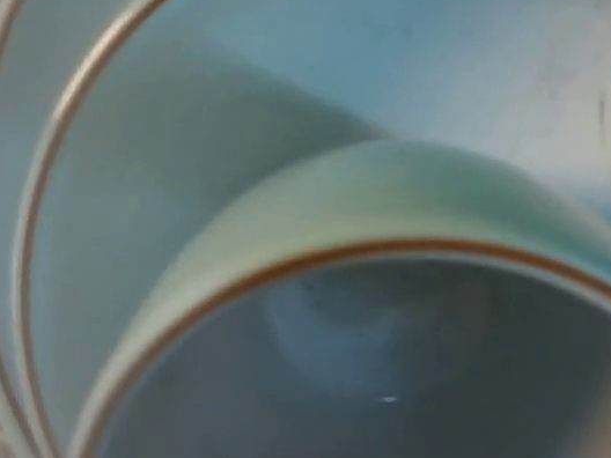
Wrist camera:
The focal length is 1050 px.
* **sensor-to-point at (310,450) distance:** 188 millimeters
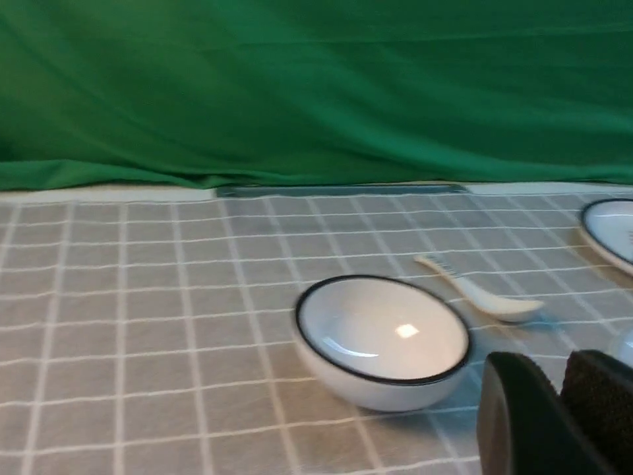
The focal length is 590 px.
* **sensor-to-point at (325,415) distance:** 377 millimeters
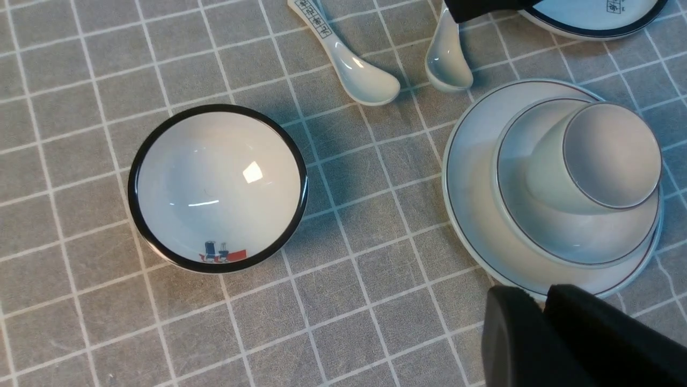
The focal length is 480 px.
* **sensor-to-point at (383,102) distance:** 388 millimeters
